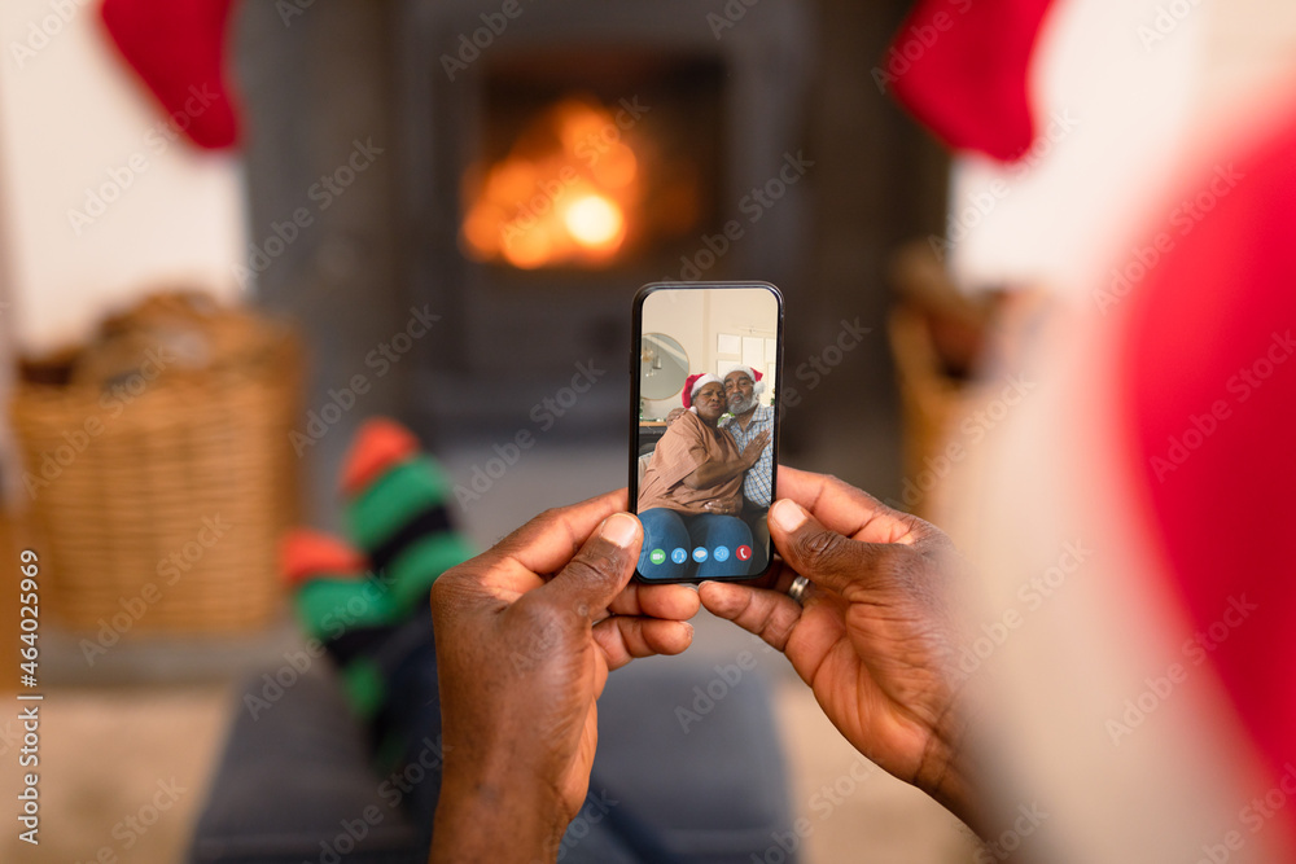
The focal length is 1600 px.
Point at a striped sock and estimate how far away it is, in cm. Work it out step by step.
Pixel: (401, 512)
Endpoints: (375, 419), (424, 613)
Size in the image = √((424 − 375)² + (613 − 419)²) = 200 px
True size ≈ 18.0 cm
Depth = focal length × true size ÷ size in the image = 1600 × 18.0 ÷ 200 = 144.0 cm
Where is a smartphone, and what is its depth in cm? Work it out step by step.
Pixel: (705, 428)
Endpoints: (700, 580), (708, 283)
Size in the image = √((708 − 700)² + (580 − 283)²) = 297 px
True size ≈ 16.0 cm
Depth = focal length × true size ÷ size in the image = 1600 × 16.0 ÷ 297 = 86.2 cm
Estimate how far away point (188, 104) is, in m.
1.639
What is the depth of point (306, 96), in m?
2.084
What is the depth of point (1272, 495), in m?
0.516
